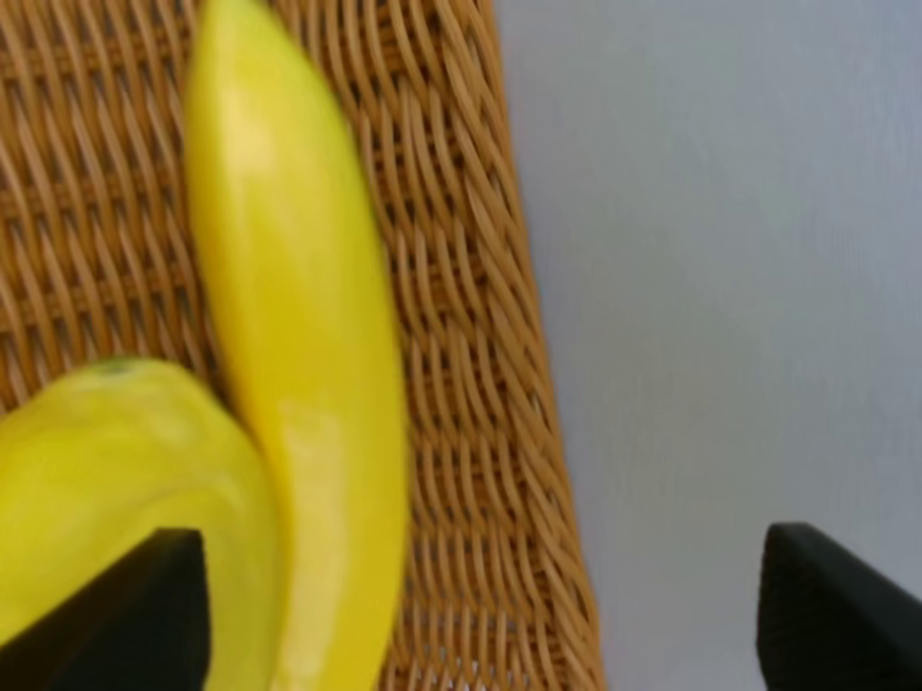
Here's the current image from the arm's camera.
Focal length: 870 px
(1) What is the full left/right, up/down, forward/back move of the jaws toward the orange-tan basket located at <461, 287> in mm? Tell me briefly.
Solution: Approximately 4 mm left, 17 mm up and 76 mm forward.
(2) What is the full left/right, up/down, forward/back move of the jaws toward the banana located at <304, 359> in mm? Tell me briefly.
Solution: Approximately 34 mm left, 11 mm up and 51 mm forward.
(3) Along the approach direction, how far must the gripper still advance to reach the yellow lemon located at <117, 491> in mm? Answer in a sentence.
Solution: The yellow lemon located at <117, 491> is 23 mm ahead.
(4) Find the left/right offset of the yellow lemon located at <117, 491> relative to the tips of the gripper. Answer in mm. Tell me briefly.
Solution: 60 mm left, approximately.
